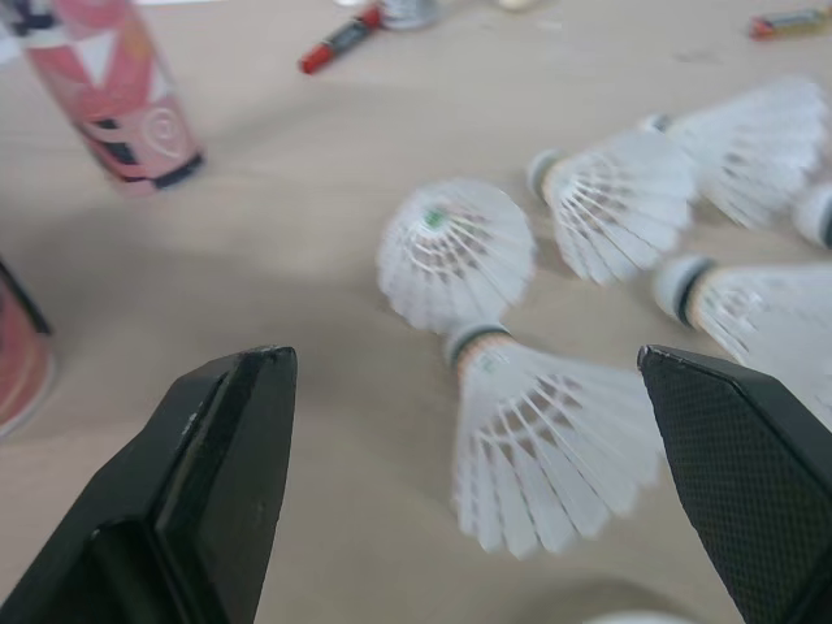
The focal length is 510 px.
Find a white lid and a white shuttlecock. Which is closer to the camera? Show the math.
White lid: pixel (677, 273), depth ~ 20.6 cm
White shuttlecock: pixel (455, 260), depth ~ 22.9 cm
Comparison: 20.6 < 22.9
Closer to the camera: white lid
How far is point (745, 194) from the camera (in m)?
0.242
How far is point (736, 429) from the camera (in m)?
0.071
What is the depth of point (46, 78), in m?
0.282
